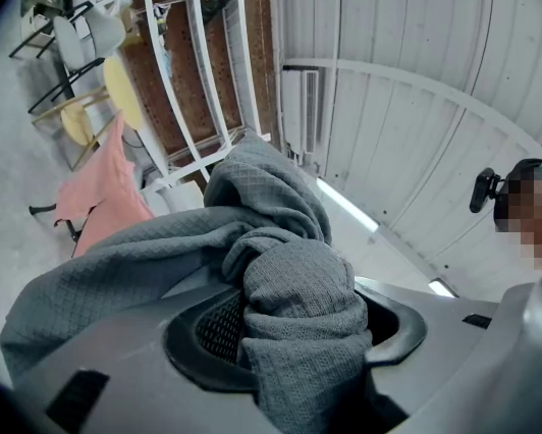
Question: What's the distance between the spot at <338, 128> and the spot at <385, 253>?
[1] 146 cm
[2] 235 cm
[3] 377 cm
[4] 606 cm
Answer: [2] 235 cm

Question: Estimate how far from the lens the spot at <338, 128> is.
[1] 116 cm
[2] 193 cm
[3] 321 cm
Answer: [2] 193 cm

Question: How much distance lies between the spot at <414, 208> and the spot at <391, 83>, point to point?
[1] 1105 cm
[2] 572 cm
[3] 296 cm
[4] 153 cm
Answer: [4] 153 cm

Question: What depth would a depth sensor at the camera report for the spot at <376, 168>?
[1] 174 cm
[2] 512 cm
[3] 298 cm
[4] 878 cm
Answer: [1] 174 cm

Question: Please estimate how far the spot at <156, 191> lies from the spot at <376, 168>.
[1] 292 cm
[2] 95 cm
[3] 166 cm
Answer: [1] 292 cm

